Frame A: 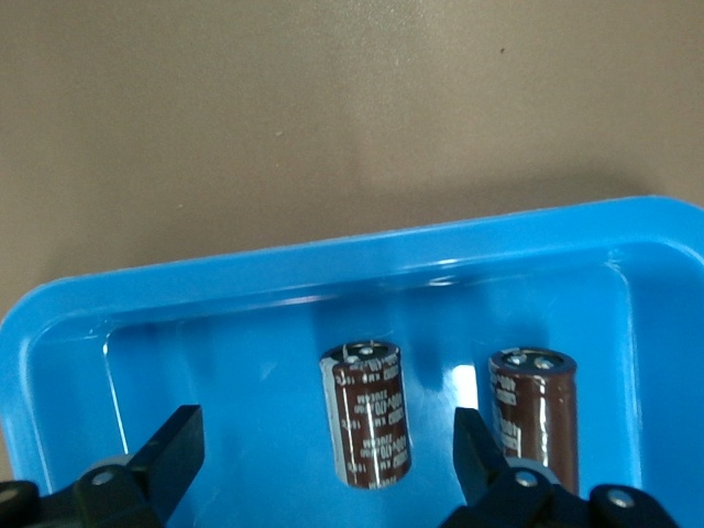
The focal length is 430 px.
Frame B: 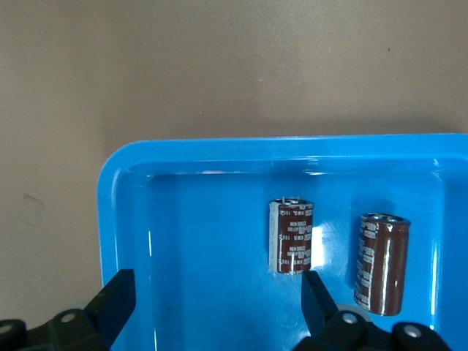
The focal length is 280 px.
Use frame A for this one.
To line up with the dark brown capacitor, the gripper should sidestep right.
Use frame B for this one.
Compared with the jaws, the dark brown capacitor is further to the right in the image.
